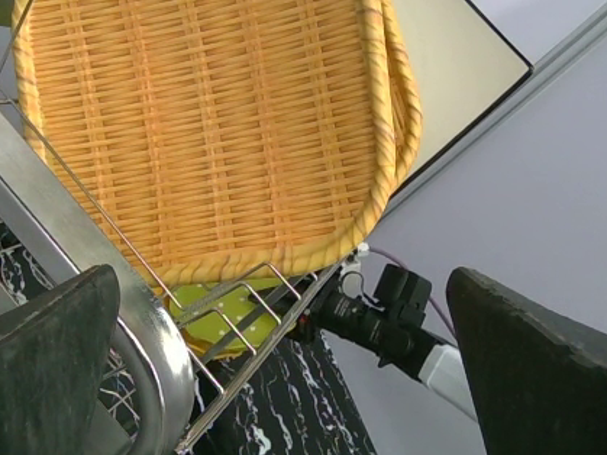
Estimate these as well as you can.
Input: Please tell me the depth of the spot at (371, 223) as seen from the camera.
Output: The spot at (371, 223) has a depth from the camera of 11.3 inches.
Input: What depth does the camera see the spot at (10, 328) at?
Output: The distance between the camera and the spot at (10, 328) comes out to 3.8 inches.
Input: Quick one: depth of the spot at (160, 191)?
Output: The estimated depth of the spot at (160, 191) from the camera is 12.3 inches.
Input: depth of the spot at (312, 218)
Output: Relative to the camera, the spot at (312, 218) sits at a depth of 11.6 inches.
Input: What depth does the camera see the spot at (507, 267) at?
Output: The spot at (507, 267) lies at roughly 35.9 inches from the camera.
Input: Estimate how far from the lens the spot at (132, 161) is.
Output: The camera sees the spot at (132, 161) at a depth of 12.3 inches.
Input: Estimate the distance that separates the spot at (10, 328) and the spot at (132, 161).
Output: The straight-line distance between the spot at (10, 328) and the spot at (132, 161) is 8.9 inches.
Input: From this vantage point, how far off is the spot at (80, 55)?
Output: The spot at (80, 55) sits 12.1 inches from the camera.
